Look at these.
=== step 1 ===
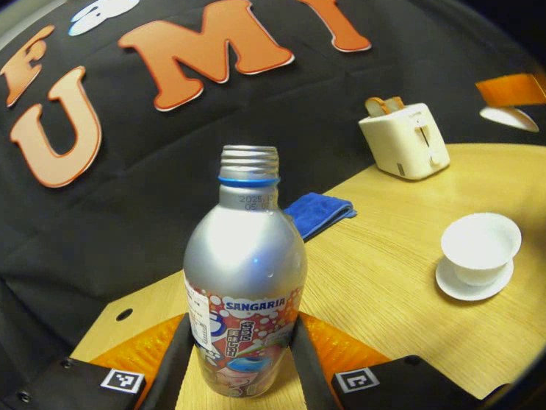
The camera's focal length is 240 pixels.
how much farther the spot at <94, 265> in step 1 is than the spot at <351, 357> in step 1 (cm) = 42.6
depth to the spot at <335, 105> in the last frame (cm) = 57.1
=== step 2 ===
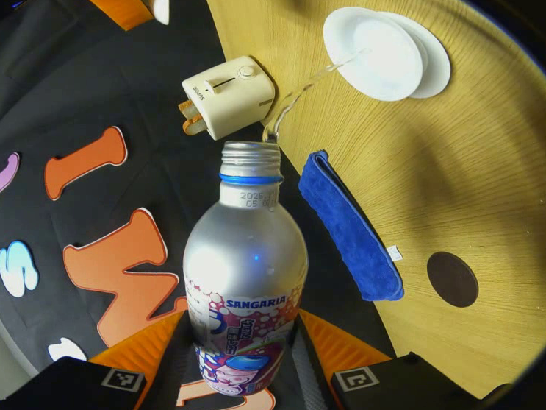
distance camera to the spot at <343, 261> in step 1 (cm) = 33.8
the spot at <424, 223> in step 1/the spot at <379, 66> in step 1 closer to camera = spot at <424, 223> in step 1
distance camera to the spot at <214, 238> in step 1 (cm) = 9.4
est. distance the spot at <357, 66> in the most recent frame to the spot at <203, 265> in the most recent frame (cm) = 20.4
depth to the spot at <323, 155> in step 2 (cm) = 44.0
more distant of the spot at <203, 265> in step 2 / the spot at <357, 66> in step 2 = spot at <357, 66> in step 2
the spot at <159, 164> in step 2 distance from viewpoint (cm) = 55.1
